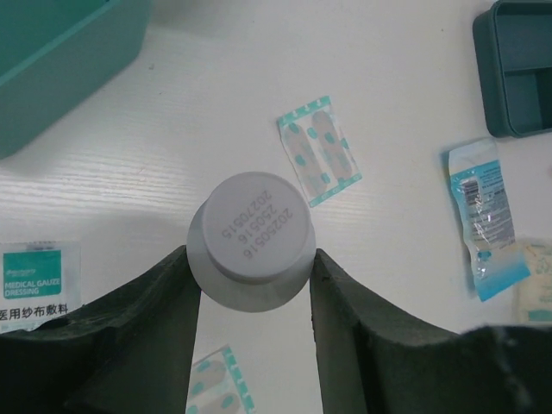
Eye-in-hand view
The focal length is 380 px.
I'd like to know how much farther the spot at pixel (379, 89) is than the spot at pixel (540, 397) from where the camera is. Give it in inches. 14.0 inches
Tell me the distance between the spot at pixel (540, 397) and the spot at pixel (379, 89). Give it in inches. 15.3 inches
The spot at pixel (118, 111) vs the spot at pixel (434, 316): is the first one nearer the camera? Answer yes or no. yes
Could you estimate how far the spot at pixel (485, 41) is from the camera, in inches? 16.9 inches
